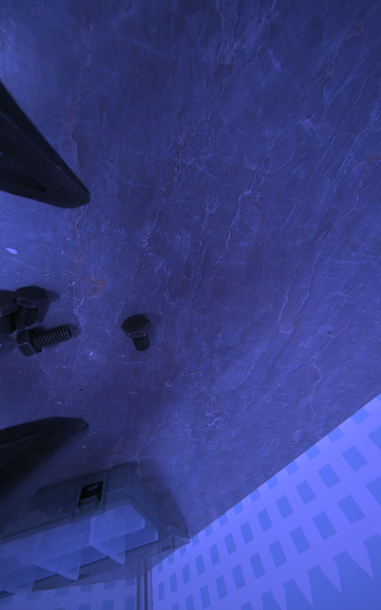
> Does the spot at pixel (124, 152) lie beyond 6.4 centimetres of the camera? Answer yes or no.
yes
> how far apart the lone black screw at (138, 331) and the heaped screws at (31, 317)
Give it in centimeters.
7.9
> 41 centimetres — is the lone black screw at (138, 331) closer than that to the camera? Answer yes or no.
yes
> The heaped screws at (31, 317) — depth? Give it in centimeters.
17.0
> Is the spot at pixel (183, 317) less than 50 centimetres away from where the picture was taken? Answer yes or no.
yes
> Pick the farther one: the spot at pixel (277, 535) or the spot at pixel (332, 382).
spot at pixel (277, 535)
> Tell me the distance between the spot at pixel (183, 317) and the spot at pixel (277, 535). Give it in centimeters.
53.8
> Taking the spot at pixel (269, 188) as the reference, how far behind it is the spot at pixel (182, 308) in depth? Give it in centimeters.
3.7
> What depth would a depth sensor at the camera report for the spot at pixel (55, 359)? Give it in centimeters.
20.7
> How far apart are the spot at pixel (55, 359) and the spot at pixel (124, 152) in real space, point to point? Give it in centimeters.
18.7
